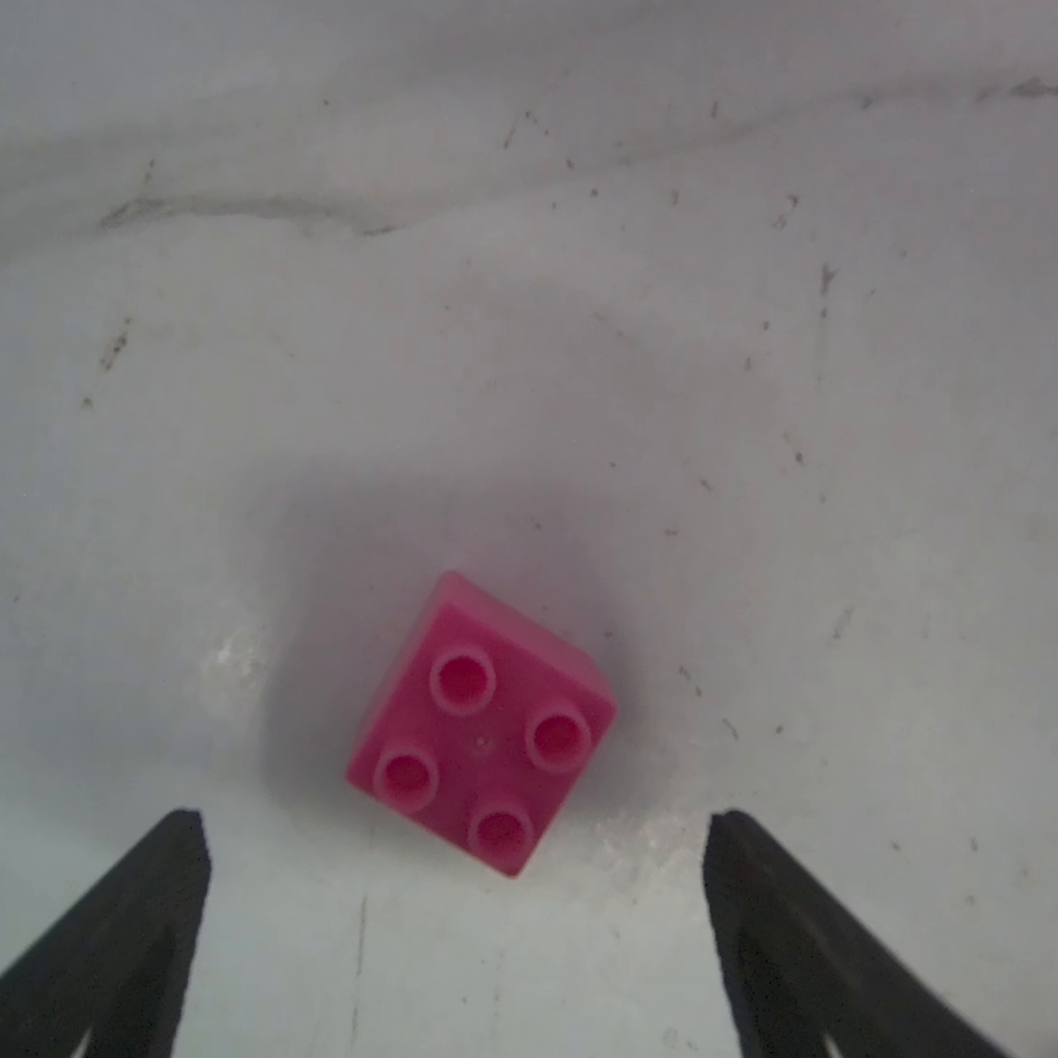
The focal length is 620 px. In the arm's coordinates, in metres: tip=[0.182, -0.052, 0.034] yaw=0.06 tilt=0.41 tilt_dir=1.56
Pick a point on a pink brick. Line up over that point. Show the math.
Pink brick: pixel (480, 725)
Where the gripper would land: (466, 848)
Offset right in the image: about 0.002 m
Offset up in the image: about 0.018 m
Image right, in the arm's axes = (cos(yaw), sin(yaw)) = (cos(0.06), sin(0.06)) = (0.998, 0.060)
Image up, in the arm's axes = (-sin(yaw), cos(yaw)) = (-0.060, 0.998)
Move = offset right * image right + offset up * image up = 0.002 * (0.998, 0.060) + 0.018 * (-0.060, 0.998) = (0.001, 0.018) m
New position = tip + move = (0.182, -0.052) + (0.001, 0.018) = (0.183, -0.034) m
Distance to move = sqrt(0.001^2 + 0.018^2) = 0.018 m
Already lined up (within 0.02 m)? 0.018 < 0.02, so yes
